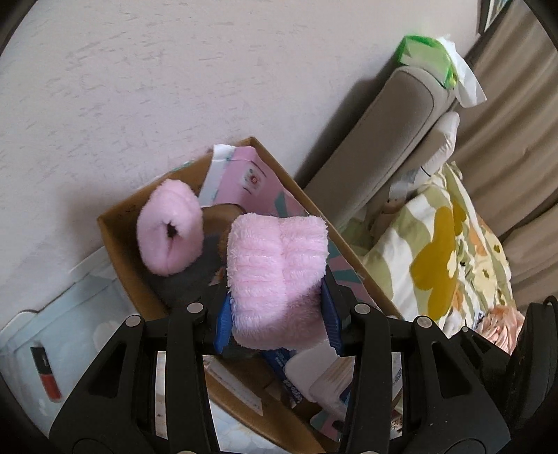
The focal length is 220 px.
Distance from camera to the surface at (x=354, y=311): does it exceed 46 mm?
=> yes
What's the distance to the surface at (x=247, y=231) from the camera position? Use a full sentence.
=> From the lens, the surface at (x=247, y=231) is about 112 mm away.
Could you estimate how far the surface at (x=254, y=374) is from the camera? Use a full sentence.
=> The distance between the camera and the surface at (x=254, y=374) comes out to 204 mm.
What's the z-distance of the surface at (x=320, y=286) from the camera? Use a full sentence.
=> Looking through the camera, the surface at (x=320, y=286) is about 103 mm away.
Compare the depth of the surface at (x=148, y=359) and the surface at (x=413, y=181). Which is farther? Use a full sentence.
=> Of the surface at (x=148, y=359) and the surface at (x=413, y=181), the one farther from the camera is the surface at (x=413, y=181).
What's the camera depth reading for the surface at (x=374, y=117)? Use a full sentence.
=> From the viewpoint of this photo, the surface at (x=374, y=117) is 314 mm away.
